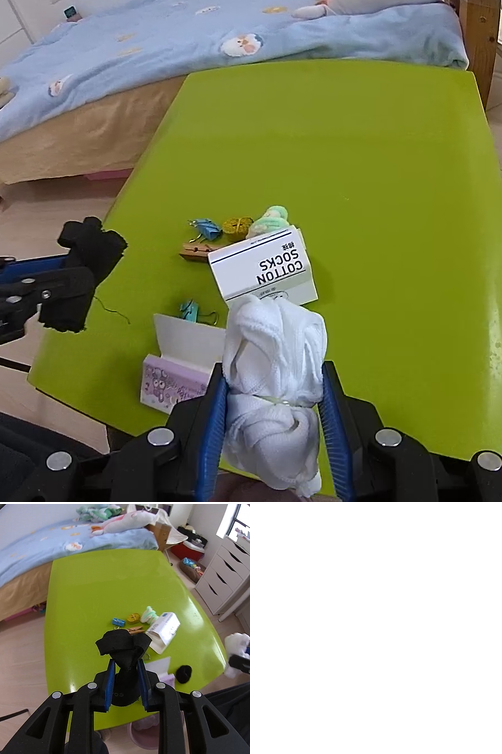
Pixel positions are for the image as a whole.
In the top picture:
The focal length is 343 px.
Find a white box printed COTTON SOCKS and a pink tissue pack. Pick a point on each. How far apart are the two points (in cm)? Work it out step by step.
White box printed COTTON SOCKS: at (266, 271), depth ≈ 23.5 cm
Pink tissue pack: at (174, 385), depth ≈ 23.6 cm
Difference in the image plane ≈ 10.6 cm
Depth difference = 23.6 - 23.5 = 0.1 cm
Total distance = sqrt(difference in the image plane^2 + depth difference^2) = sqrt(10.6^2 + 0.1^2) = 10.6 cm
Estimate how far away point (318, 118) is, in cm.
38.8
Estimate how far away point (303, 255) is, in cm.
23.5
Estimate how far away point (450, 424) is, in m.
0.200
